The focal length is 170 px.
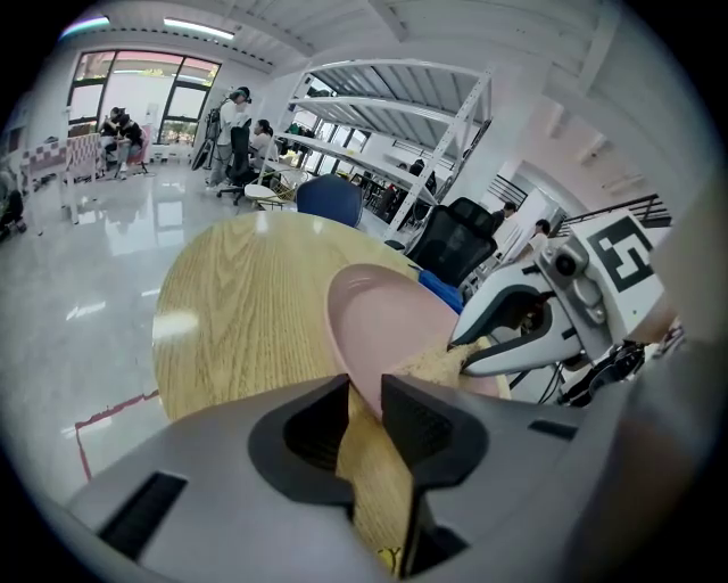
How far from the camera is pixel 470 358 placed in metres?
0.116

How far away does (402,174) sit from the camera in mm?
910

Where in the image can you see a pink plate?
[393,325]

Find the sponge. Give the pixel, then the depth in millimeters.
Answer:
[432,364], 124 millimeters

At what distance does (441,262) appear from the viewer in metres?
1.193

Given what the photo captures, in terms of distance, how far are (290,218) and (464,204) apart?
120.2 centimetres

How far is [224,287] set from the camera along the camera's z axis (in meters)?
0.142

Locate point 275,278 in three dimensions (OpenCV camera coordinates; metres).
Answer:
(-0.101, -0.015, 0.189)

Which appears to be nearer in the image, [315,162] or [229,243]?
[229,243]

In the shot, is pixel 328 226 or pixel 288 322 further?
pixel 328 226

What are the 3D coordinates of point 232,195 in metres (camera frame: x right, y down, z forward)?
(-1.969, -1.455, 2.052)

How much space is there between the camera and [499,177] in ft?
15.215

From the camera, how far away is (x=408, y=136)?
1.215 metres

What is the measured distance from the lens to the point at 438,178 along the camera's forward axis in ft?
18.105

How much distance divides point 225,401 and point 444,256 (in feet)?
4.371

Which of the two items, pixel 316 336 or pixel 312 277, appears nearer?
pixel 316 336

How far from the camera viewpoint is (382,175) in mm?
1226

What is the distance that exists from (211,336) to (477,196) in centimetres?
160.4

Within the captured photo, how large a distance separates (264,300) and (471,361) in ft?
0.629
